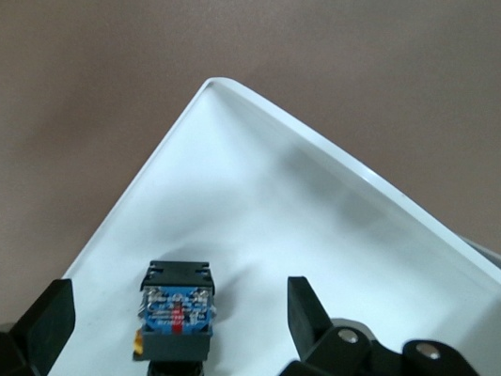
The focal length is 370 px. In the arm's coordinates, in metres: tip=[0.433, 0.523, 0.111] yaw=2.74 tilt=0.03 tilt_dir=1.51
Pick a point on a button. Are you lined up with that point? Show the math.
Button: at (177, 310)
Where the gripper would land: (183, 249)
Gap right in the picture: about -0.001 m
Gap up in the picture: about -0.015 m
Picture right, in the arm's axes = (cos(yaw), sin(yaw)) = (cos(2.74), sin(2.74)) = (-0.920, 0.391)
Picture up, in the arm's axes = (-sin(yaw), cos(yaw)) = (-0.391, -0.920)
Move = gap right * picture right + gap up * picture up = -0.001 * (-0.920, 0.391) + (-0.015) * (-0.391, -0.920) = (0.007, 0.013) m
New position = tip + move = (0.433, 0.523) + (0.007, 0.013) = (0.440, 0.536) m
Distance to move = sqrt(0.007^2 + 0.013^2) = 0.015 m
Lined up (within 0.02 m)? 0.015 < 0.02, so yes
